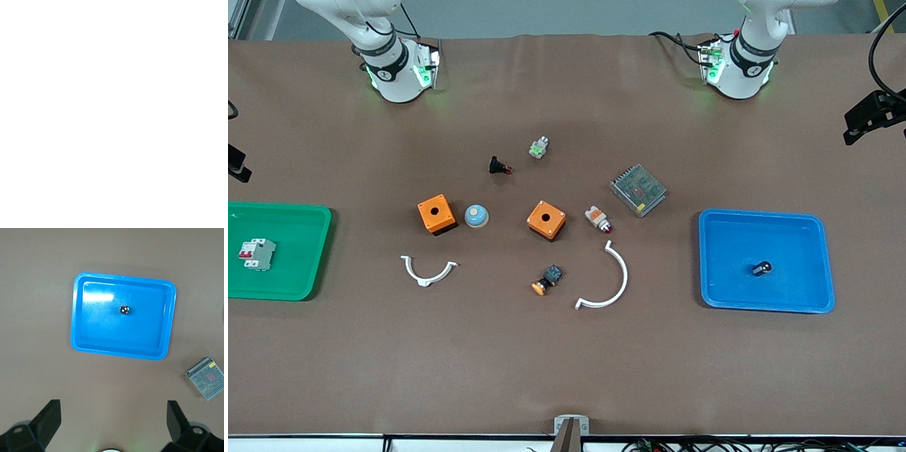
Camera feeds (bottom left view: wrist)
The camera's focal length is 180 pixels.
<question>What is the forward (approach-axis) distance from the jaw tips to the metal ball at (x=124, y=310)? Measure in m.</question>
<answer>Roughly 0.430 meters ahead of the tips.</answer>
